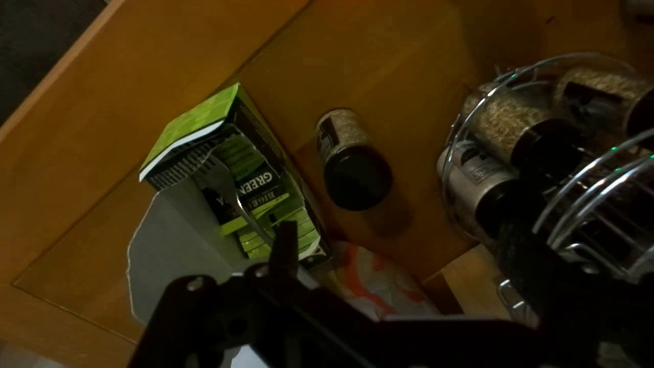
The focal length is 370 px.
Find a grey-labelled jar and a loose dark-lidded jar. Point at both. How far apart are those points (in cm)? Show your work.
Grey-labelled jar: at (472, 171), depth ≈ 27.9 cm
Loose dark-lidded jar: at (347, 132), depth ≈ 25.6 cm
Offset across the image ≈ 9.7 cm
Depth offset = 27.9 - 25.6 = 2.3 cm
Total distance = √(offset across the image² + depth offset²) = √(9.7² + 2.3²) = 10.0 cm
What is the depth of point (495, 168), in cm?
26.5
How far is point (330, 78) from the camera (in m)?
0.295
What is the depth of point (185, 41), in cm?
26.9
